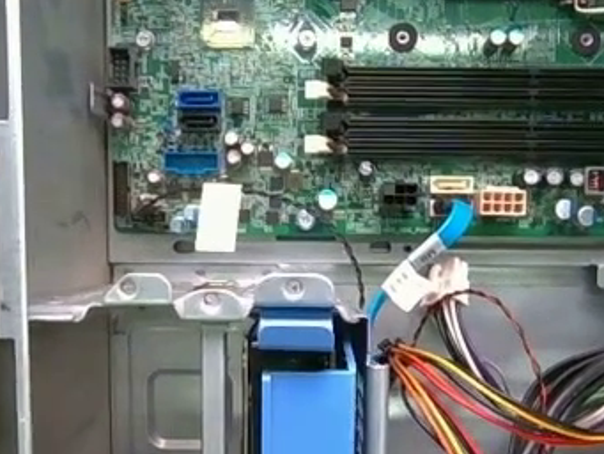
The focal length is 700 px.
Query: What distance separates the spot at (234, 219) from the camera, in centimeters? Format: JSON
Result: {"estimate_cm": 23.4}
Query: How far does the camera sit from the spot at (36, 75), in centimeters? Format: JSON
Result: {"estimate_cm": 22.6}
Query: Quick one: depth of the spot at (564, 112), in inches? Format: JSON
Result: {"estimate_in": 11.5}
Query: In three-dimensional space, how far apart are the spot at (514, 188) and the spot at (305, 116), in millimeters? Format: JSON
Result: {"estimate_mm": 89}
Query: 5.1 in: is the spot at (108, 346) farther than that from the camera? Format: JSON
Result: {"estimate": true}
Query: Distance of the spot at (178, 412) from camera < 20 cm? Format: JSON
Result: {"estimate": false}
